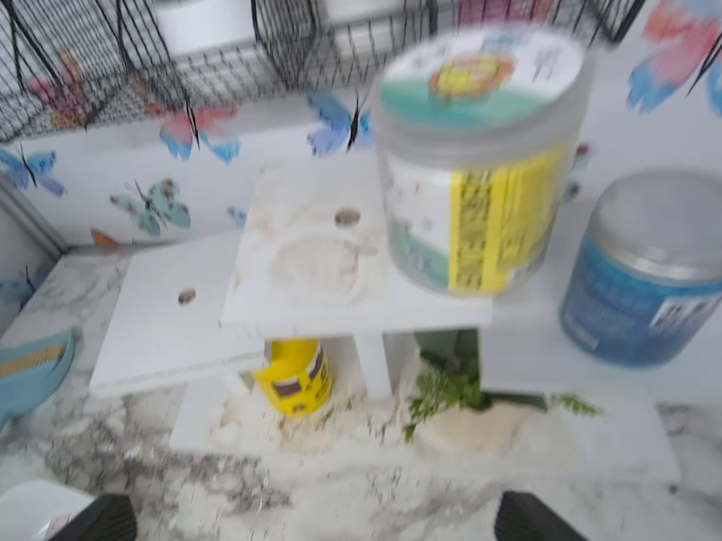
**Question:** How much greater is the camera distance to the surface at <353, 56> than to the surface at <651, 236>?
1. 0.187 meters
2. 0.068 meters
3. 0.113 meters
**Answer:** 3

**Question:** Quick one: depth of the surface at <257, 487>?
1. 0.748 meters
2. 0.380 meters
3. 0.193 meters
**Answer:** 2

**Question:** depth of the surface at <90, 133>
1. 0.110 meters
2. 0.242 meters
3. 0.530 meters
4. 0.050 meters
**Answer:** 3

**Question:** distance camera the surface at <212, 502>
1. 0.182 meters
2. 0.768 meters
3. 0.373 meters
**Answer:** 3

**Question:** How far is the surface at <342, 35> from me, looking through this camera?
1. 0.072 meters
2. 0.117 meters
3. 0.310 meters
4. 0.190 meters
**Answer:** 3

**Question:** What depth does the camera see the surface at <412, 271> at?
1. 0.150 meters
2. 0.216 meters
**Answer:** 2

